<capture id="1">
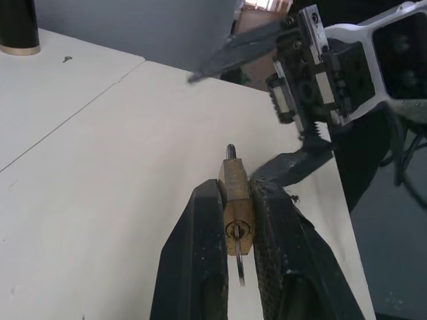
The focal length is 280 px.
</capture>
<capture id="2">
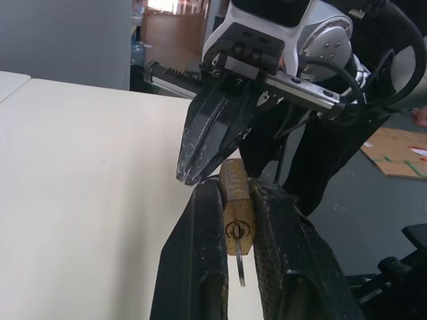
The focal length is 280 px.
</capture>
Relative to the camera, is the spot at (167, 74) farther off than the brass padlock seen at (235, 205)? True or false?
true
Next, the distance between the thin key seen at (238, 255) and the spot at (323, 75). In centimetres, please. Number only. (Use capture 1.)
11.3
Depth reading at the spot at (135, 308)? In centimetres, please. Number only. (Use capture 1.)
20.1
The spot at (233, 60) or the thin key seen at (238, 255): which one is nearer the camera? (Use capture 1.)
thin key seen at (238, 255)
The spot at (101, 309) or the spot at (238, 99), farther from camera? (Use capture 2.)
spot at (101, 309)
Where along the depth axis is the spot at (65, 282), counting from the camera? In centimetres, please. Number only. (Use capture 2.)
22.4
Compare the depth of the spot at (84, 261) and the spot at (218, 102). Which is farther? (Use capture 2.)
spot at (84, 261)
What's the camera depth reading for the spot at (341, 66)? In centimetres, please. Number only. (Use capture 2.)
23.9
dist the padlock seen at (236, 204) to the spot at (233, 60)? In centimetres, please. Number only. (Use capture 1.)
9.0
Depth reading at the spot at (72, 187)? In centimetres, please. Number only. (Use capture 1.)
27.9
